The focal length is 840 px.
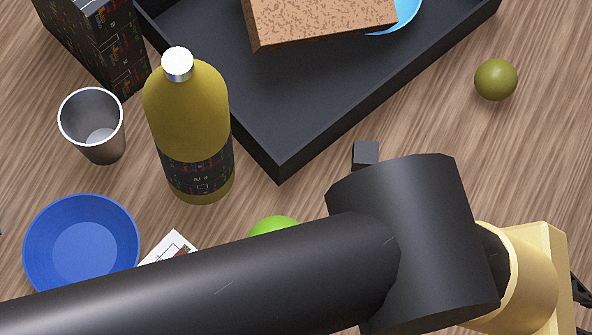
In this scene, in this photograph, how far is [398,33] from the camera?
1163mm

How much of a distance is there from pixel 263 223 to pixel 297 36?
23.9cm

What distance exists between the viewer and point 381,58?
3.769 ft

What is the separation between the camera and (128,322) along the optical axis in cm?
40.2

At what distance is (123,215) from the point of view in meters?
1.040

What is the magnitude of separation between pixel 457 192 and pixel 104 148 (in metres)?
0.611

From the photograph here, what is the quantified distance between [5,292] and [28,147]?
0.189 metres

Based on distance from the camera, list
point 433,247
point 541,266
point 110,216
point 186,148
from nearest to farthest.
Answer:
1. point 433,247
2. point 541,266
3. point 186,148
4. point 110,216

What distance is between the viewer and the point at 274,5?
3.434 feet

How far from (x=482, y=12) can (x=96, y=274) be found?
1.985 feet

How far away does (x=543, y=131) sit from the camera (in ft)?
3.684

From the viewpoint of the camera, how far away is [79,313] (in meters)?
0.397

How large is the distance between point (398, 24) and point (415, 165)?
689mm

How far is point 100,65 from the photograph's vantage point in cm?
103.5

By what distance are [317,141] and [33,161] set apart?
1.204 feet

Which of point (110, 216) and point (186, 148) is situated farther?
point (110, 216)

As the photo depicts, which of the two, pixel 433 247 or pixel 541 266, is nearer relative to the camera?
pixel 433 247

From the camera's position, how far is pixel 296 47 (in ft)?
3.774

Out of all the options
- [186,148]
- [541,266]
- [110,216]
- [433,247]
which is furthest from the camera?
[110,216]

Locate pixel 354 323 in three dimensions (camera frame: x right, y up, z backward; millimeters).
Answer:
(33, -88, -473)

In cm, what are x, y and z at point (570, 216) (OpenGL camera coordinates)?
(35.3, -6.2, -108.3)

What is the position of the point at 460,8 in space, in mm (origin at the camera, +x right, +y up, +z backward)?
(230, 223, -1181)

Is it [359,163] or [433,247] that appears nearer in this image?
[433,247]
